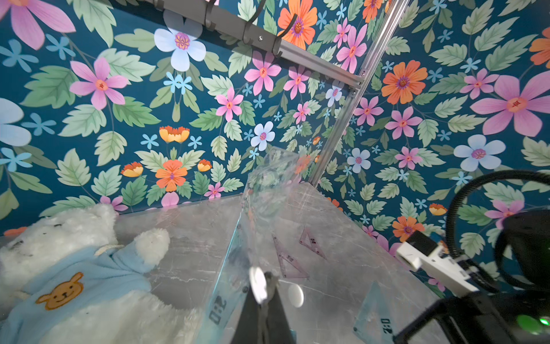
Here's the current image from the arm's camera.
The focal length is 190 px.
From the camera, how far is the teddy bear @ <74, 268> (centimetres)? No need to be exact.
23 cm or so.
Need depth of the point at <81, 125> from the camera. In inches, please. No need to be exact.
13 in or so.
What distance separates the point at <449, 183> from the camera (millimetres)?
Close to 555 mm.
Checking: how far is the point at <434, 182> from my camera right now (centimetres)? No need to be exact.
The camera is 58 cm from the point at <434, 182>.
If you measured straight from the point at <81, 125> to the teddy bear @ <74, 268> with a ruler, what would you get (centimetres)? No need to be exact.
22 cm or so.
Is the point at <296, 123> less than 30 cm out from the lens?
nope
